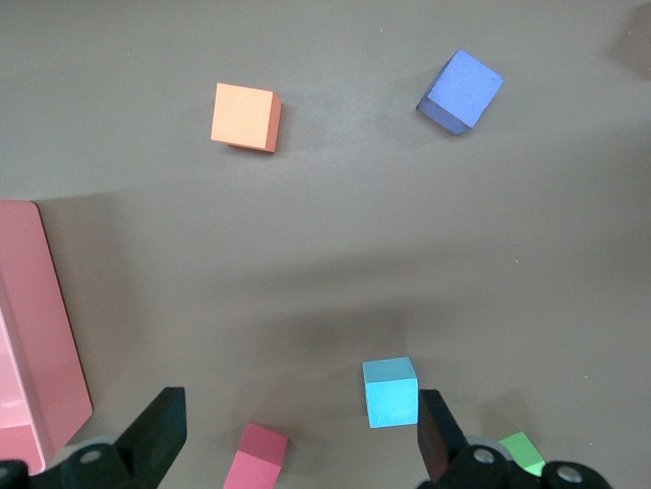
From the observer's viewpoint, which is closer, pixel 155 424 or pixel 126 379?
pixel 155 424

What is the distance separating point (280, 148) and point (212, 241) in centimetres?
14.7

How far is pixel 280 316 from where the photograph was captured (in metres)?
0.518

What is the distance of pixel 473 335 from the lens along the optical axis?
51.5 cm

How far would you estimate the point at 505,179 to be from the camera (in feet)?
1.582

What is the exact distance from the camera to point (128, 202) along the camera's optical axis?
0.498 m

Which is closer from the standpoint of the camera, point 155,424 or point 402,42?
point 155,424

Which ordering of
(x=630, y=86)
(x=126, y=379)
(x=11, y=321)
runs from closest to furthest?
(x=11, y=321)
(x=630, y=86)
(x=126, y=379)

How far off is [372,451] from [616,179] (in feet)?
1.555

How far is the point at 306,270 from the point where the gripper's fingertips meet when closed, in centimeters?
34.5

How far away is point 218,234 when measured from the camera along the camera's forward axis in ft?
1.649

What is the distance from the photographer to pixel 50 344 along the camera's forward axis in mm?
480

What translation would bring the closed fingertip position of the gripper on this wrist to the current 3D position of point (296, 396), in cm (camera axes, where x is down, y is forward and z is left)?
(13.9, 37.2, 3.4)

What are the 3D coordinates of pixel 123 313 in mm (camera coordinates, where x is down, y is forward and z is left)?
(86, 523, 274)

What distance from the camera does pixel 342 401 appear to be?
1.757 ft

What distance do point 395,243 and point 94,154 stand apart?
1.293ft

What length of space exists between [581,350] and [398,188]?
0.324 metres

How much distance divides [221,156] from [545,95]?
0.398 metres

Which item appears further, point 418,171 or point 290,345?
point 290,345

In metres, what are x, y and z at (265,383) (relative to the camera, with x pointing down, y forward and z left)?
(0.182, 0.534, 0.085)

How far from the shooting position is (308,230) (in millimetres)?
499

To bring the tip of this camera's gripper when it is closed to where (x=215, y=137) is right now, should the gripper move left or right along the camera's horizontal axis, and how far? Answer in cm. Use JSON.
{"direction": "left", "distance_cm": 11.1}

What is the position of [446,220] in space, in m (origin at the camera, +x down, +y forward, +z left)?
(-0.035, 0.492, -0.147)

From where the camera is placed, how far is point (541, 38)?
1.495 ft

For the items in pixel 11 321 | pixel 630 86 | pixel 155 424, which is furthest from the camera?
pixel 630 86

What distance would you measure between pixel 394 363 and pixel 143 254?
354 mm

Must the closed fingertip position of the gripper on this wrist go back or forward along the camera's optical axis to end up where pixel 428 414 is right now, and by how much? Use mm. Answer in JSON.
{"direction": "back", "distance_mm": 32}
